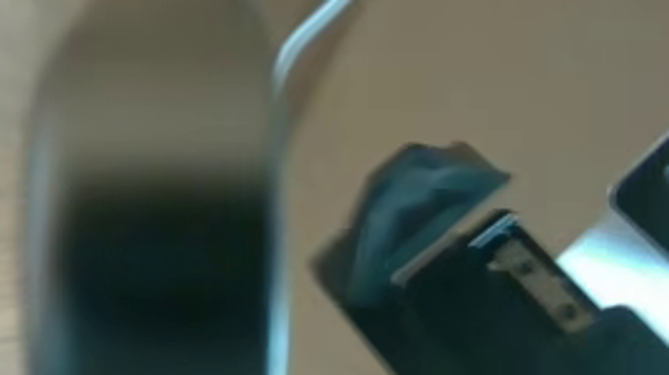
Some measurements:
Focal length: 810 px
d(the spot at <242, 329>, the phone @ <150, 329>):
0.6 cm
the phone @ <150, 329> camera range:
4.7 cm
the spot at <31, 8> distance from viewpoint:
38.1 cm
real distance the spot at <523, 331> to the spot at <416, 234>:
4.6 cm
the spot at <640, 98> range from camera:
85.8 cm
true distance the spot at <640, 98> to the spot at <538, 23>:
12.2 cm
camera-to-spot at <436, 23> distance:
90.1 cm
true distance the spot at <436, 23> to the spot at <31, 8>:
58.2 cm
